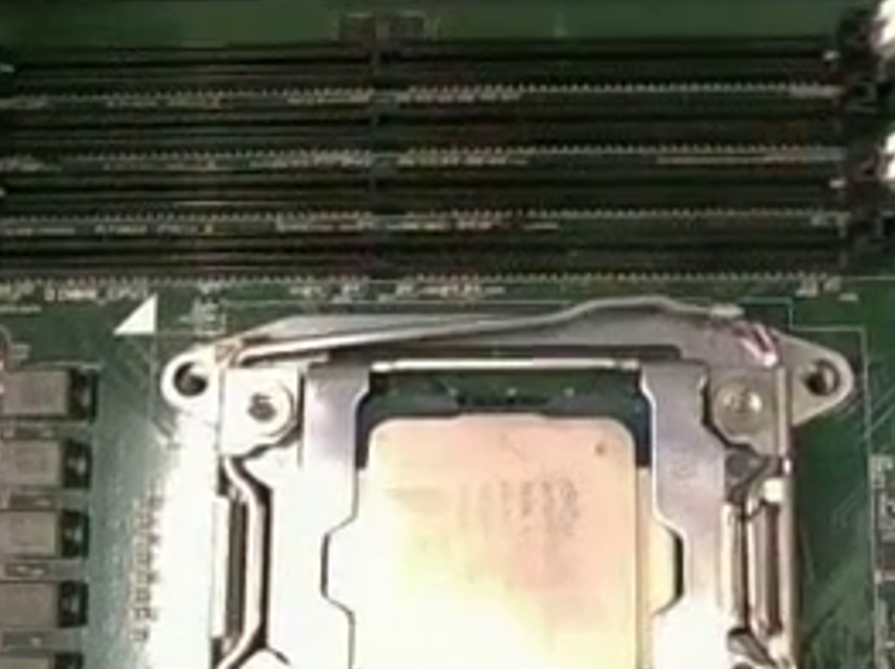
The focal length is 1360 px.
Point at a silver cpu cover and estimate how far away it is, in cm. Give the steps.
Location: (507, 558)
Endpoints: (214, 575), (794, 566)
Size in the image = √((794 - 214)² + (575 - 566)²) = 580 px
Actual size ≈ 8.2 cm
Depth = focal length × actual size / size in the image = 1360 × 8.2 / 580 = 19.2 cm
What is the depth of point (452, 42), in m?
0.21
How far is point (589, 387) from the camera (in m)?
0.20
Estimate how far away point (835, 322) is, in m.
0.20
